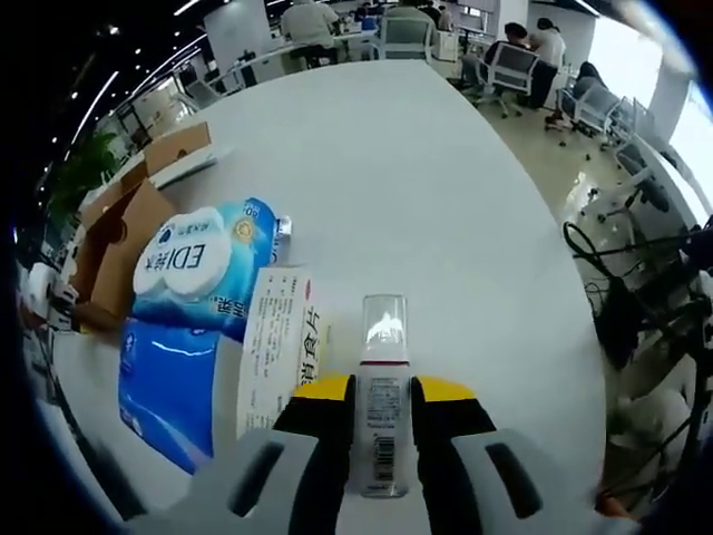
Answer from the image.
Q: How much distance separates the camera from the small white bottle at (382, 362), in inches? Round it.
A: 4
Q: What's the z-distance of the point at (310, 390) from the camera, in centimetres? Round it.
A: 9
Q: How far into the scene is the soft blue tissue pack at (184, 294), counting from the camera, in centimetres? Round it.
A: 11
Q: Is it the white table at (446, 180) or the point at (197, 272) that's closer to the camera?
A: point at (197, 272)
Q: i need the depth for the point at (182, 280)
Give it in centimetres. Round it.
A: 11
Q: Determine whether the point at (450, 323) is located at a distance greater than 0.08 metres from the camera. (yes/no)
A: yes
